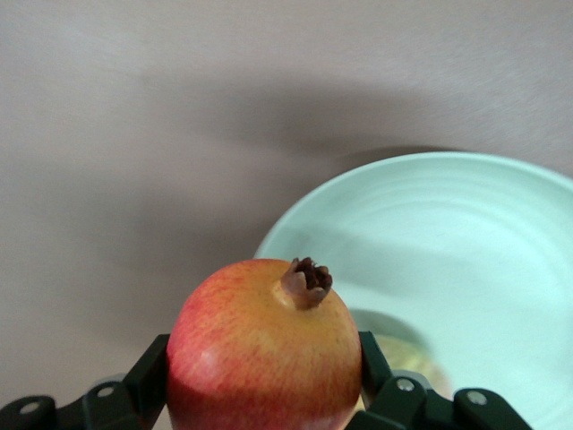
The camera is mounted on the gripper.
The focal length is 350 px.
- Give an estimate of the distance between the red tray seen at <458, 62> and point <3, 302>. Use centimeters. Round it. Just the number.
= No red tray in view.
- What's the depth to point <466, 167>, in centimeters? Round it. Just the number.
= 18
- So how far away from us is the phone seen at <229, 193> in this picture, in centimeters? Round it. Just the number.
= No phone in view.
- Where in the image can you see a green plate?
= <466, 242>
